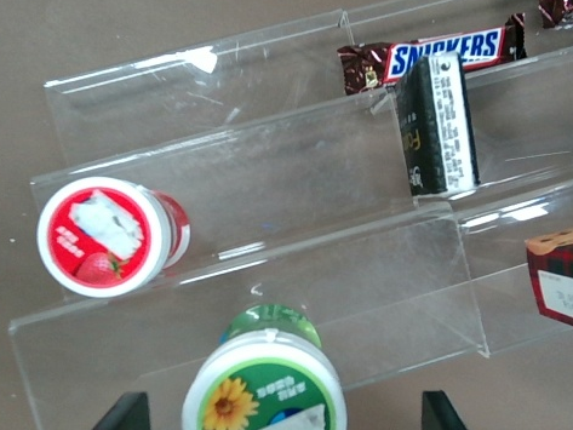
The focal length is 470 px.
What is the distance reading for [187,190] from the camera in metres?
0.310

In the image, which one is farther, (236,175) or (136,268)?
(236,175)

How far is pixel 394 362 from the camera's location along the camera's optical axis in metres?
0.237

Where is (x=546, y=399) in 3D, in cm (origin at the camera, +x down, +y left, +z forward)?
(16.2, -22.9, 38.7)

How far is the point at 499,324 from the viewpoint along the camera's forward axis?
0.784 ft

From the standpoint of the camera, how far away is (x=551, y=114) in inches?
14.64

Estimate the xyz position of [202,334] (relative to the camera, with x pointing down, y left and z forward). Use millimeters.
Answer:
(60, 42, 234)

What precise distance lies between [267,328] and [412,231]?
0.343 feet

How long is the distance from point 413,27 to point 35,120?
1.040 feet

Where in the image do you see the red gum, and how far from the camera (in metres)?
(108, 238), 0.212 metres

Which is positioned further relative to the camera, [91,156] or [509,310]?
[91,156]

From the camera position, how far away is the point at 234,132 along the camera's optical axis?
12.13 inches

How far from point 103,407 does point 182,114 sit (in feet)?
0.772

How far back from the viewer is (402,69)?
0.342 m

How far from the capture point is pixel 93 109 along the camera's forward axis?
1.268ft

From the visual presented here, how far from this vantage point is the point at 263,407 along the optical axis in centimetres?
15.1

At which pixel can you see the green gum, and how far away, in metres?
(263,412), 0.151 metres

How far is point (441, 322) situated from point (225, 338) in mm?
111
